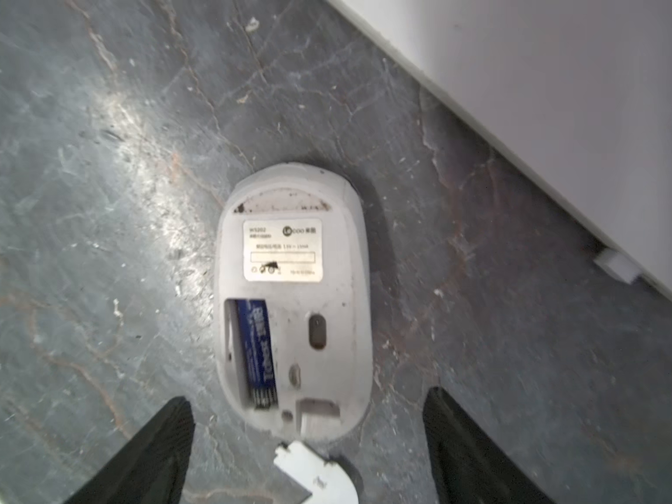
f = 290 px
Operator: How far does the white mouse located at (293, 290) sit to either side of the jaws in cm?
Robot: 0.3 cm left.
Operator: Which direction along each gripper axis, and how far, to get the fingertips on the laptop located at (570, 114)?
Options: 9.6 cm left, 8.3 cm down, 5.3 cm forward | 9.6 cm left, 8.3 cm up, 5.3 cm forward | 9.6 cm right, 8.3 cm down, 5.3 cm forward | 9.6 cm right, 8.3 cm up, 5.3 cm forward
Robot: 9.6 cm right, 8.3 cm up, 5.3 cm forward
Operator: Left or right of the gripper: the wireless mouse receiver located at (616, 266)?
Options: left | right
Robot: right
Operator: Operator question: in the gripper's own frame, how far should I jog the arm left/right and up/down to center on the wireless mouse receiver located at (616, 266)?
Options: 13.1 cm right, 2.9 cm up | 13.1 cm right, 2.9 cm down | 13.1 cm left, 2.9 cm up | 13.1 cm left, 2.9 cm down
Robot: 13.1 cm right, 2.9 cm up
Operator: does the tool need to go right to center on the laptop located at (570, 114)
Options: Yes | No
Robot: Yes
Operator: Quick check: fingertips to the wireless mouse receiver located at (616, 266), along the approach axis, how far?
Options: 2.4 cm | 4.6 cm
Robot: 4.6 cm
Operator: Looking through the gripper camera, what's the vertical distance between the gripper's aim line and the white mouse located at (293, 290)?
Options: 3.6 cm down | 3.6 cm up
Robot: 3.6 cm up
